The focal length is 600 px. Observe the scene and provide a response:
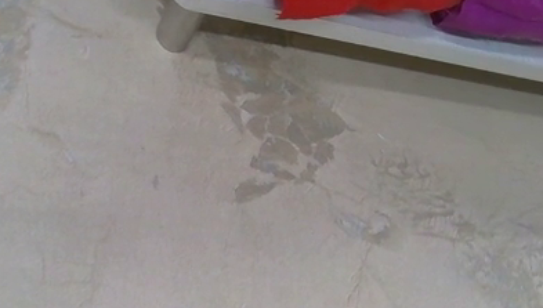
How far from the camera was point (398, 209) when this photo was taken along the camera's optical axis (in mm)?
438

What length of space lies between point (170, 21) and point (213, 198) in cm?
11.6

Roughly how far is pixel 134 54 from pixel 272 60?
105 mm

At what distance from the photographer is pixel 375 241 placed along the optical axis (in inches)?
16.32

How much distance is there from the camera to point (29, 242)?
11.78 inches

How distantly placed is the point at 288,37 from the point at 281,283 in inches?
7.44

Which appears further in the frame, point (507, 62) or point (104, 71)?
point (507, 62)

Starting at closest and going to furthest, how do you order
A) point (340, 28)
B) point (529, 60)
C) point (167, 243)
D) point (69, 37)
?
point (167, 243) → point (69, 37) → point (340, 28) → point (529, 60)

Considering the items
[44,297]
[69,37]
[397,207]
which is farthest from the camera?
[397,207]

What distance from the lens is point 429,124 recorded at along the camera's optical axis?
49.1cm

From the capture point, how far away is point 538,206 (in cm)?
51.4

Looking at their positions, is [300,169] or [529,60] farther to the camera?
[529,60]

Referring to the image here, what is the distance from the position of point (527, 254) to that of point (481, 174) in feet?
0.232

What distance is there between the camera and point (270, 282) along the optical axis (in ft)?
1.183

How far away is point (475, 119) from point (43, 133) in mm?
353

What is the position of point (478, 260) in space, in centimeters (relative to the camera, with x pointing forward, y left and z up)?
(45.5, -15.0, -7.9)

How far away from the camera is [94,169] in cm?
33.6

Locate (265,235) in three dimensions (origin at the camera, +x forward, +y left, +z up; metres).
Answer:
(0.374, 0.004, -0.051)

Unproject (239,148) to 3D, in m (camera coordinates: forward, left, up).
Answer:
(0.393, 0.022, 0.003)

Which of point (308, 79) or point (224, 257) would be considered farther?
point (308, 79)

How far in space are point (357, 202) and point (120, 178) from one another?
0.551 feet

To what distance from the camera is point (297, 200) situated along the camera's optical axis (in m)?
0.398

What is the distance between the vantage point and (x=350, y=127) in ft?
1.474
